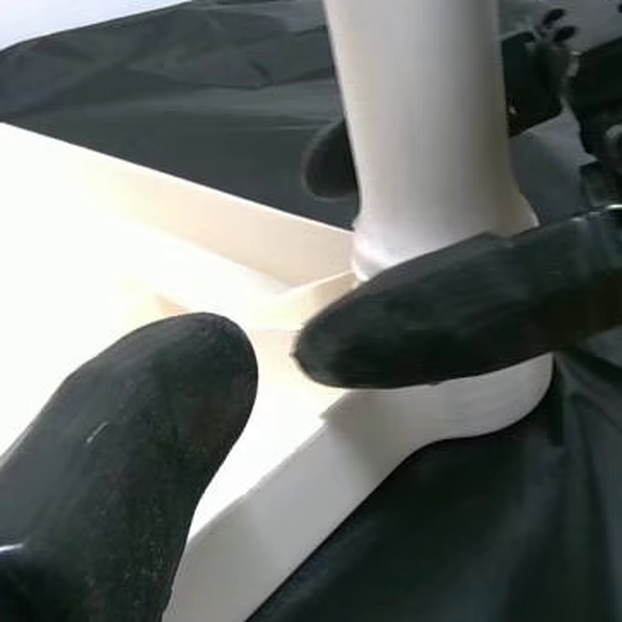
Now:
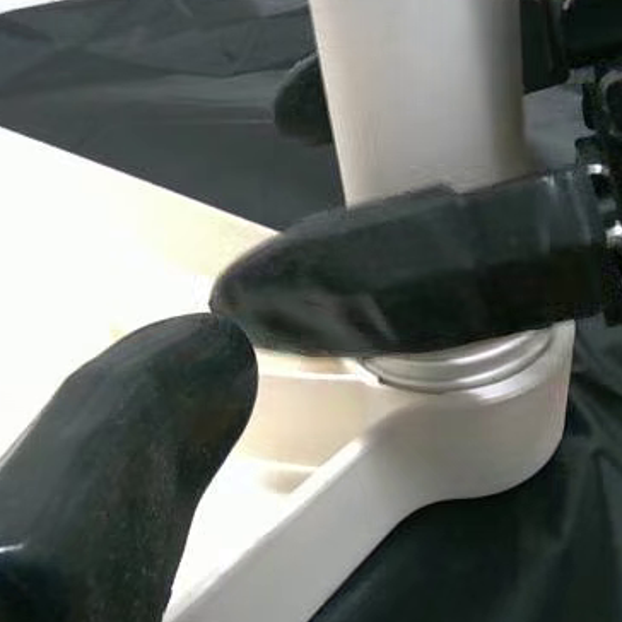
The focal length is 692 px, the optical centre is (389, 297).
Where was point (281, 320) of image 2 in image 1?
moved
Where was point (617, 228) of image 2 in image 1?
moved
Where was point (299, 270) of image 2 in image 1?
moved
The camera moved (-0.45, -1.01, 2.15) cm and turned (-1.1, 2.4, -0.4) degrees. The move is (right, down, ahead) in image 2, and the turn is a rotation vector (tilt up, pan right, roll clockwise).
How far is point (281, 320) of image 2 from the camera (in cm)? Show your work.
Same point in image 1: it moved, so can't triangulate
Depth by eye ≈ 12.5 cm
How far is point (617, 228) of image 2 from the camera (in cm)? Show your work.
Same point in image 1: it moved, so can't triangulate
Depth by eye ≈ 10.8 cm
